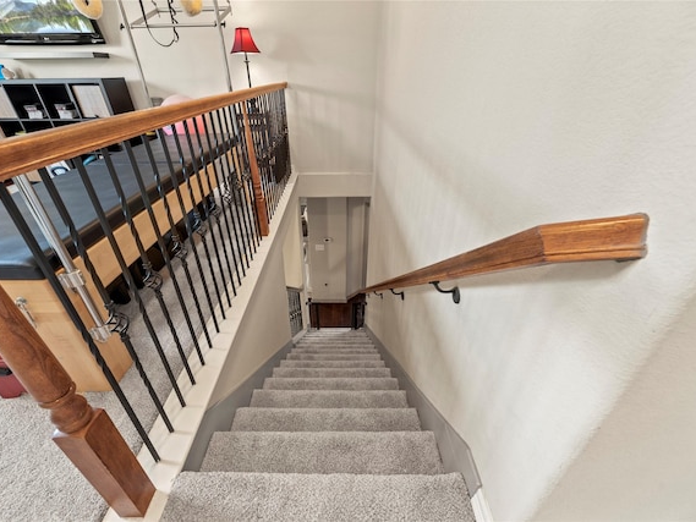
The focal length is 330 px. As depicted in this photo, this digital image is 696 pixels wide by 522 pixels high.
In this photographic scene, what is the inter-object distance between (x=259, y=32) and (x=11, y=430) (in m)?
3.90

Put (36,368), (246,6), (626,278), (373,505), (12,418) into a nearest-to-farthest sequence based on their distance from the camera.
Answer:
(626,278)
(36,368)
(373,505)
(12,418)
(246,6)

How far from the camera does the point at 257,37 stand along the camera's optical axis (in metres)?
3.54

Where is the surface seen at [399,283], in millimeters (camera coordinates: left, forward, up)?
(-300, 1949, -130)

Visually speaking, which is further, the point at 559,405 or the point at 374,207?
the point at 374,207

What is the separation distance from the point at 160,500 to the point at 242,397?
2.74 ft

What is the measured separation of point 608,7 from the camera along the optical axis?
0.53m

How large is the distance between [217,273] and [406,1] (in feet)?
7.13

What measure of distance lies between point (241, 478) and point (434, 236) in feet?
4.06

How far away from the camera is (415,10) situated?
1.93 m

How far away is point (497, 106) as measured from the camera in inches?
37.5

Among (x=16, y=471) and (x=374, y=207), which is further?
(x=374, y=207)

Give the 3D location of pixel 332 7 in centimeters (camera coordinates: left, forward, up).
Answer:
(17, 341, 264)

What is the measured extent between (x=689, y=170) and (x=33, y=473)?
173 centimetres

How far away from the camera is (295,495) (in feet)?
3.14

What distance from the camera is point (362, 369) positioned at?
2705mm

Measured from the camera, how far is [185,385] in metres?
1.31

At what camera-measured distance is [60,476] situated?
1008 millimetres

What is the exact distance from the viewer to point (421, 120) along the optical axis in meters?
1.85

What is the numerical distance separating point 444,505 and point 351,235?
4910 millimetres

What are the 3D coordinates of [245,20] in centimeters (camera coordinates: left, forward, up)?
(110, 346, 257)

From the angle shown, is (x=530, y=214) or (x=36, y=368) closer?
(x=36, y=368)

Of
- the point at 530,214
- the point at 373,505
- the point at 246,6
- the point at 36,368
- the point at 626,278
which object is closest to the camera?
the point at 626,278
